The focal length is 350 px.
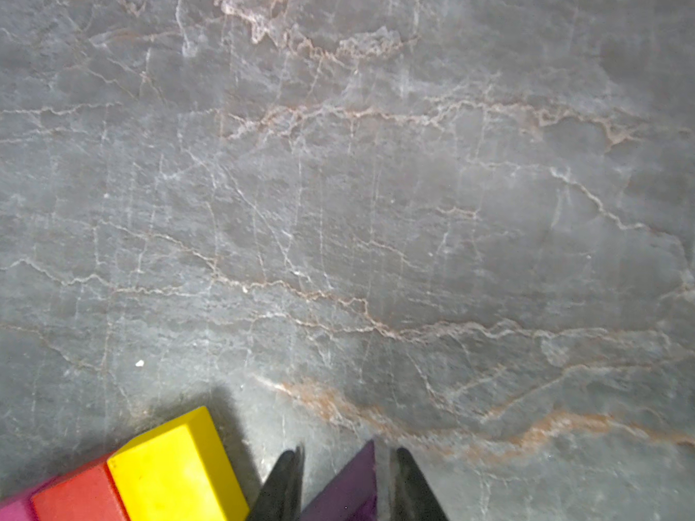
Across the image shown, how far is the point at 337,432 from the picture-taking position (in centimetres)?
12.2

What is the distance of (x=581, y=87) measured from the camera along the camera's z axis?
0.117 metres

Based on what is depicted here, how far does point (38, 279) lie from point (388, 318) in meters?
0.129

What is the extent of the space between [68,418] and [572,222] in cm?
19.1

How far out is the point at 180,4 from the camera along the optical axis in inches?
4.89

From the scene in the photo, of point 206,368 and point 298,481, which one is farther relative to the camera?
point 206,368

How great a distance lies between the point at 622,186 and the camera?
0.383 feet

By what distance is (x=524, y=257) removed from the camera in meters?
0.118

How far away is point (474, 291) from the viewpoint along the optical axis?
11.9 cm

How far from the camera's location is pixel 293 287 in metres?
0.122

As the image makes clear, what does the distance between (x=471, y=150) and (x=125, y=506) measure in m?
0.159

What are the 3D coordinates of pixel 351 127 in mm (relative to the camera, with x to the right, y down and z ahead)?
(1, -43, 121)

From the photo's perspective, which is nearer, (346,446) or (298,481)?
(298,481)

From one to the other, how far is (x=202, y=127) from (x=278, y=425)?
10.3 cm

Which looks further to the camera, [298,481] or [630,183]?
[630,183]

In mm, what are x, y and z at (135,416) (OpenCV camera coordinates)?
(-78, 53, 125)

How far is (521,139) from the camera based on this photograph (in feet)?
0.388
